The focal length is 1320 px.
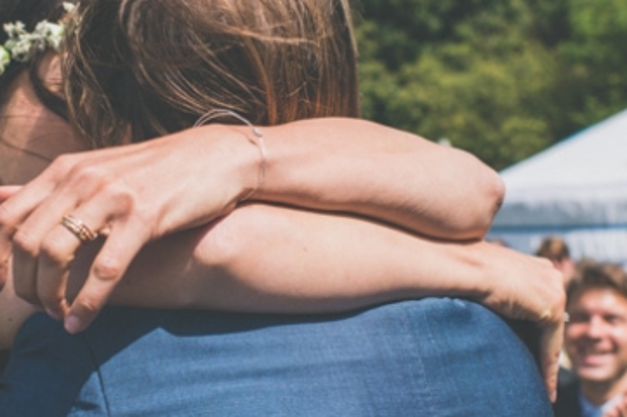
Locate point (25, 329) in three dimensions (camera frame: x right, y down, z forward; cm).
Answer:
(-29, 12, 132)

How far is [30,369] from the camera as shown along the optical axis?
1.30m

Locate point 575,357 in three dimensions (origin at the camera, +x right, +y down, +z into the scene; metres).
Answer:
(0.88, 0.50, 4.58)

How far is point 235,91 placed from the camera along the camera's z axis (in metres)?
1.48

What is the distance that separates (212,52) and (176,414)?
41 centimetres

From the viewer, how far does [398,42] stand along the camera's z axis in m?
32.6

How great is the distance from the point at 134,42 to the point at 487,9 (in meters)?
32.3

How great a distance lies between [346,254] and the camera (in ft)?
4.59

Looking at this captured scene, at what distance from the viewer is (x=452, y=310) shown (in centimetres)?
149

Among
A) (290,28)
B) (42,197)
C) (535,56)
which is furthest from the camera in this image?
(535,56)

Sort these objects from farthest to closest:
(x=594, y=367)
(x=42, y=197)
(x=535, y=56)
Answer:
(x=535, y=56), (x=594, y=367), (x=42, y=197)

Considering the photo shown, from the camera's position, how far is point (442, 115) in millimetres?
29045

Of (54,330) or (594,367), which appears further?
(594,367)

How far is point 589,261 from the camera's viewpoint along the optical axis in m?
4.80

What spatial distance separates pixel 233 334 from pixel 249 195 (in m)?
0.15

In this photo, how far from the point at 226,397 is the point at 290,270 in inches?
5.8

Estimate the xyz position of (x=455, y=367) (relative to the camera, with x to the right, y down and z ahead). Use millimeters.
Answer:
(153, 172, 1453)

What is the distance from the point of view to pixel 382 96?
3091cm

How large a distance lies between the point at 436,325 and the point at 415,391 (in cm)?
9

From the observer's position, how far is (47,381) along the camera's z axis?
128cm

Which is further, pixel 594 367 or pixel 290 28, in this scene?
pixel 594 367

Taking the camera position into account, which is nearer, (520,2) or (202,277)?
(202,277)

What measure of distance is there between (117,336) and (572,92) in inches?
1111
